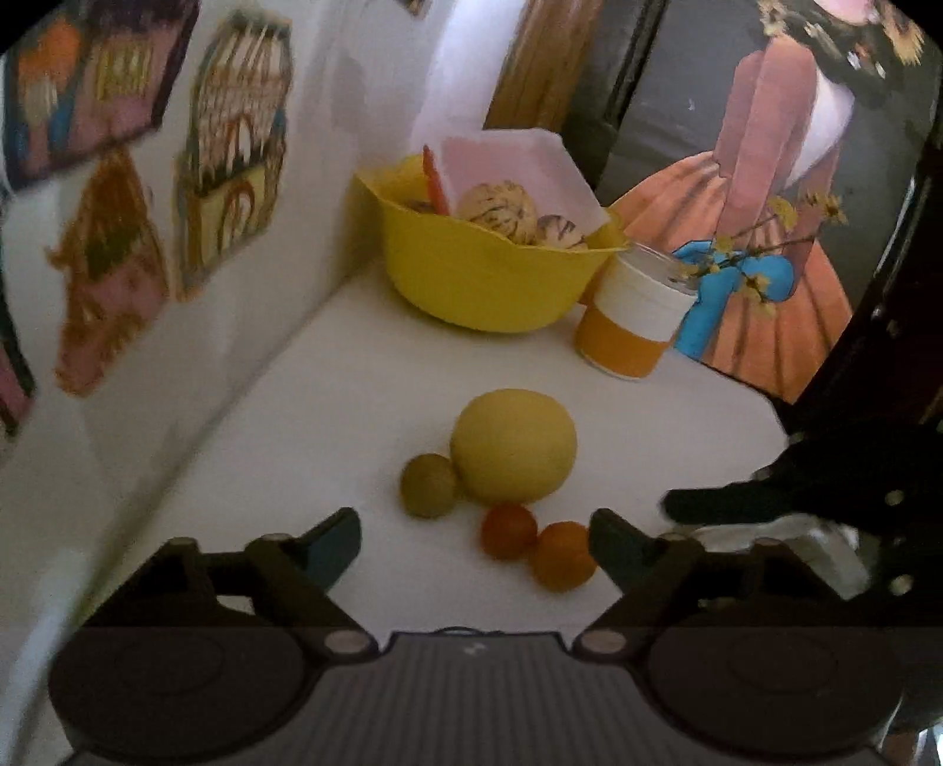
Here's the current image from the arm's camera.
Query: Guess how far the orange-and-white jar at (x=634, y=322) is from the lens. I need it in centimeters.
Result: 32.0 cm.
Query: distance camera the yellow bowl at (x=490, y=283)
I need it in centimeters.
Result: 27.4 cm.
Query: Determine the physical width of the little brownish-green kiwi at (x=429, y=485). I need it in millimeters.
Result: 26 mm.
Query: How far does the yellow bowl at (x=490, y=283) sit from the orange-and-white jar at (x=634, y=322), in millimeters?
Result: 124 mm.
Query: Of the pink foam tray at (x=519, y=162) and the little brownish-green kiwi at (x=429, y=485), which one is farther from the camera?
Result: The pink foam tray.
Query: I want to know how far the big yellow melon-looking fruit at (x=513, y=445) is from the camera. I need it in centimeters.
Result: 18.1 cm.
